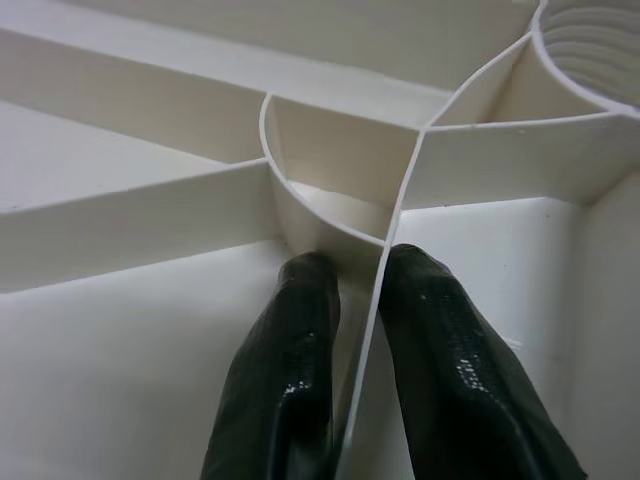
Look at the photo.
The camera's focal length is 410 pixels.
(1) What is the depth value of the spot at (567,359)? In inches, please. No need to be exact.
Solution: That's 4 inches.
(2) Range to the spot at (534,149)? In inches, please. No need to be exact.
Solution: I'd say 4 inches.
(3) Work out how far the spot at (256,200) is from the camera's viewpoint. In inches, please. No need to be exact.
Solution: It's about 4 inches away.
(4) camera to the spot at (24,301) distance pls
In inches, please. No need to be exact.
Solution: Approximately 5 inches.
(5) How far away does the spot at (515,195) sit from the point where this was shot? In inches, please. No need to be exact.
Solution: Maybe 5 inches.
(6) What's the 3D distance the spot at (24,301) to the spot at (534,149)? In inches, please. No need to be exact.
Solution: About 6 inches apart.
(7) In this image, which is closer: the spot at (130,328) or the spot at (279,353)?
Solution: The spot at (279,353) sits closer.
